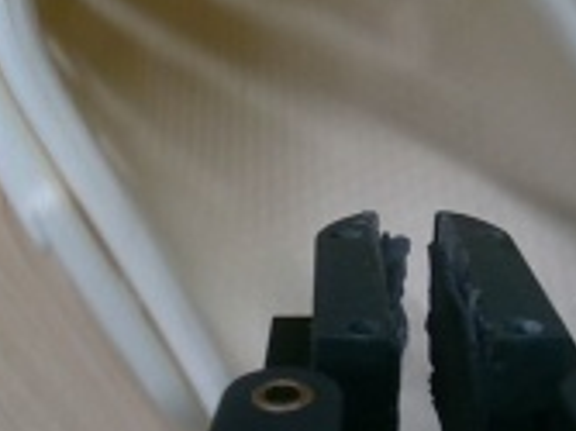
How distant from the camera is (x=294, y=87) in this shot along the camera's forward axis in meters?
0.19

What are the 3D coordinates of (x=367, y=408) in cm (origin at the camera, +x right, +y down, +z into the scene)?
(0.8, 2.0, 7.7)

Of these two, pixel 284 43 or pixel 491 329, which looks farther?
pixel 284 43

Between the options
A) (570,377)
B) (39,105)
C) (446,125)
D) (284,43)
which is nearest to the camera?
(570,377)

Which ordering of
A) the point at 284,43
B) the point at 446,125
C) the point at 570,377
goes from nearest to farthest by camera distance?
the point at 570,377
the point at 446,125
the point at 284,43

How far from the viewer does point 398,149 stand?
6.97 inches

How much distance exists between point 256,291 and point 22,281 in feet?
0.21

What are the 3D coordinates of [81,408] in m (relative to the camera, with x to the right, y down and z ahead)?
(-0.047, 0.045, 0.177)

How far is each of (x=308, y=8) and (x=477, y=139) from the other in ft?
0.20

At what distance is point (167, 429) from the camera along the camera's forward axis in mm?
168

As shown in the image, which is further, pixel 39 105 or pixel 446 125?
pixel 446 125

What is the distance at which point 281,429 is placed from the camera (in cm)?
6.7

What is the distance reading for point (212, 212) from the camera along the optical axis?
0.610ft

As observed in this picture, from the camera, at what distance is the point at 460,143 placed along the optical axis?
173mm

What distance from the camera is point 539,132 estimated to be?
0.549ft

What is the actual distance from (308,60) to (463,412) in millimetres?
129

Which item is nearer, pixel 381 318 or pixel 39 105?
pixel 381 318

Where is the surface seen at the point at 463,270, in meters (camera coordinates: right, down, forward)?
(0.021, 0.007, 0.089)

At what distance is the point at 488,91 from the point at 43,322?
12.2cm

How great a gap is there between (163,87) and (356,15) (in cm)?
5.5

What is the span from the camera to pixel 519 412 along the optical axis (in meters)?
0.07

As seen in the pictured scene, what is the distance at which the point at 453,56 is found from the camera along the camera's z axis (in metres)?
0.18

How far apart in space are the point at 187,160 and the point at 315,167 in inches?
1.35
